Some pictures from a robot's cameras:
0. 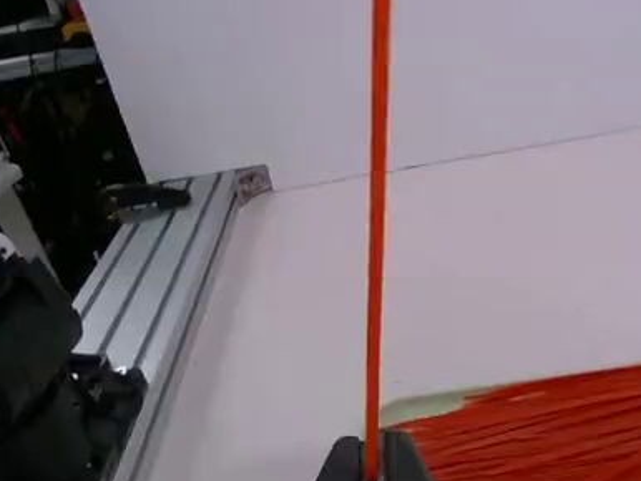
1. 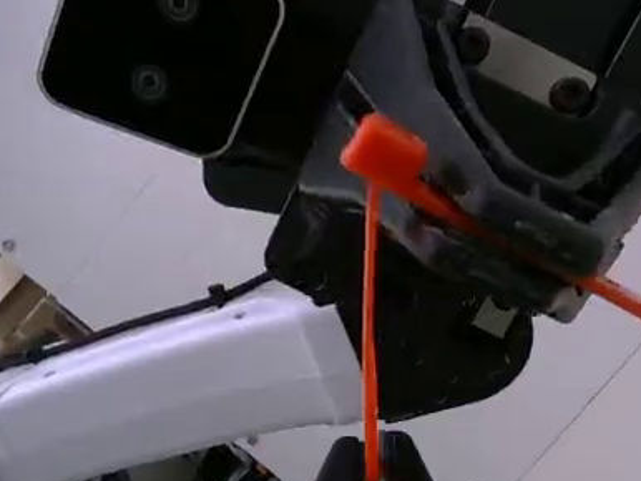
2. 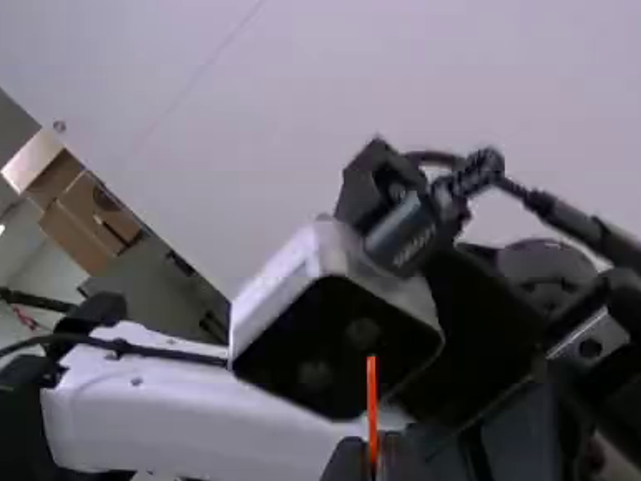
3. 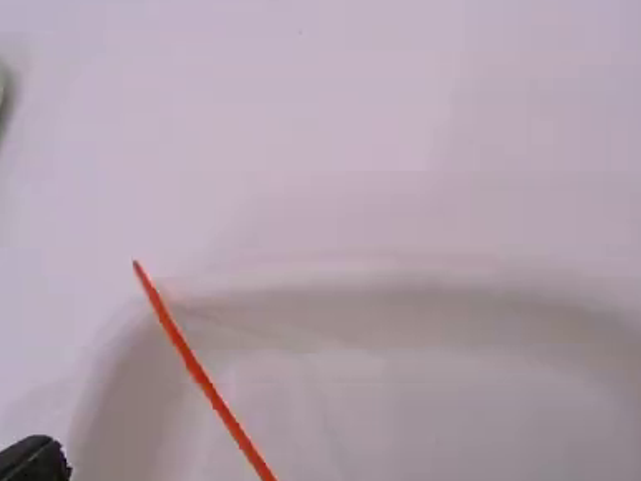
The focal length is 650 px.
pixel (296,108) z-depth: 28 centimeters.
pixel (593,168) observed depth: 23 centimeters.
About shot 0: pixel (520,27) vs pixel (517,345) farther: Pixel (520,27).
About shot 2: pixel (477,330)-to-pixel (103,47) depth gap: 62 centimeters.
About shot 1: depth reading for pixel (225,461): 185 centimeters.
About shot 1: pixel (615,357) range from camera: 78 centimeters.
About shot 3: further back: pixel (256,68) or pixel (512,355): Pixel (256,68).
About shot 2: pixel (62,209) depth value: 289 centimeters.
